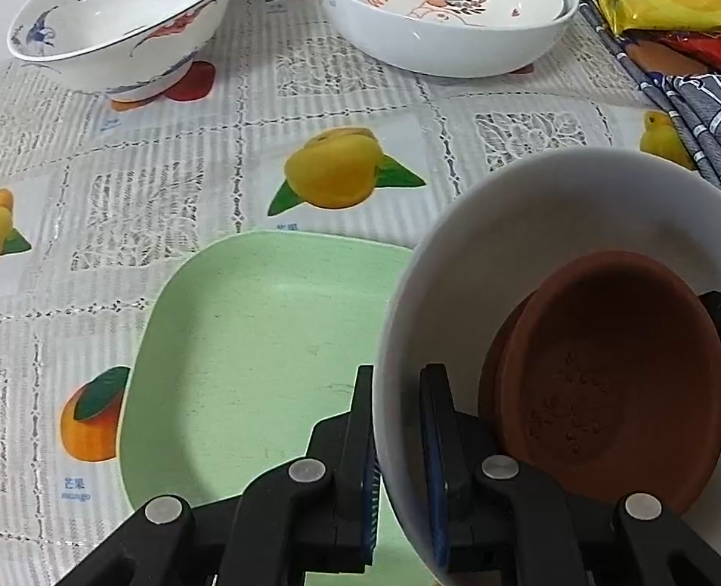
### Say the depth of the blue-patterned bowl located at x=128, y=16.
30 centimeters

### What's the depth of the fruit-print tablecloth located at x=143, y=205 in this frame?
25 centimeters

### Find the depth of the pale green square plate located at x=256, y=341.
20 centimeters

### Compared to the surface at x=676, y=237, how much farther from the lens is the surface at x=388, y=94?
18 centimeters

### Depth of the surface at x=590, y=438 from the viewer?
11 centimeters

### What depth would a depth sensor at the camera report for the surface at x=101, y=228?
24 centimeters

### Say the depth of the surface at x=569, y=63.
32 centimeters

